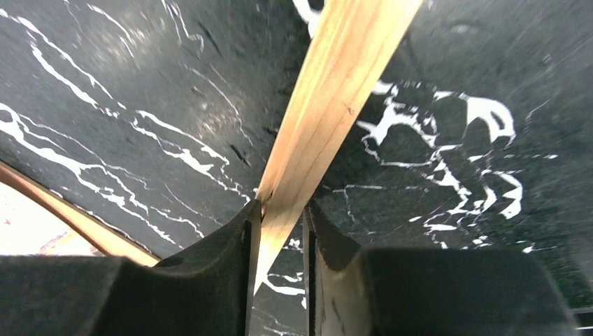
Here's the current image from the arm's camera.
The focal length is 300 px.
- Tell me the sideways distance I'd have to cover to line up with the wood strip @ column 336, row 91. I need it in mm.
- Right 21 millimeters
